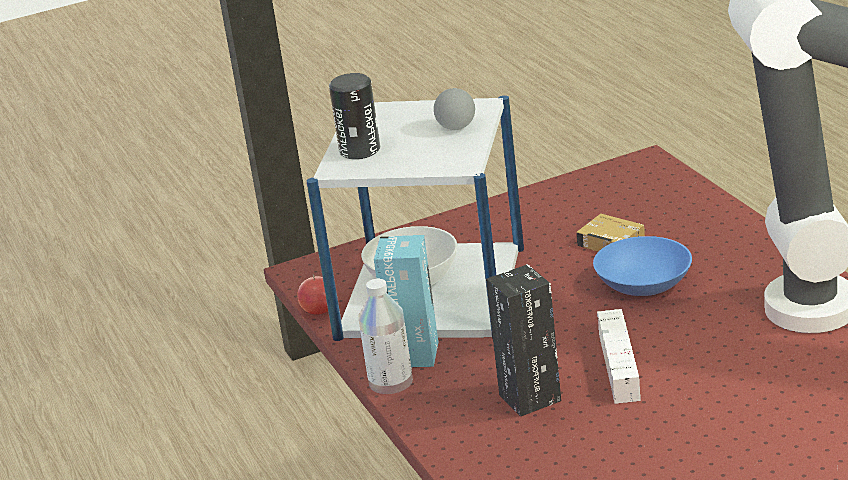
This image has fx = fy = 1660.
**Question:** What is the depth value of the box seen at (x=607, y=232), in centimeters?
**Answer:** 284 centimetres

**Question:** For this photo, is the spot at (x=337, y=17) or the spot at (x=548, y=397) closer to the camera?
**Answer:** the spot at (x=548, y=397)

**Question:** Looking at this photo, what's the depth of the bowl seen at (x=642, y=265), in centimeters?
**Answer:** 277 centimetres

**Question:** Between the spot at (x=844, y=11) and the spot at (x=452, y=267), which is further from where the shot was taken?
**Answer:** the spot at (x=452, y=267)

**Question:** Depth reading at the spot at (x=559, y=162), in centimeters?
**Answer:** 508 centimetres

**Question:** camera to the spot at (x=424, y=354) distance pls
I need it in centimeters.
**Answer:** 258 centimetres

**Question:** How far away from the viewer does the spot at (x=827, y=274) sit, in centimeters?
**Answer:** 251 centimetres

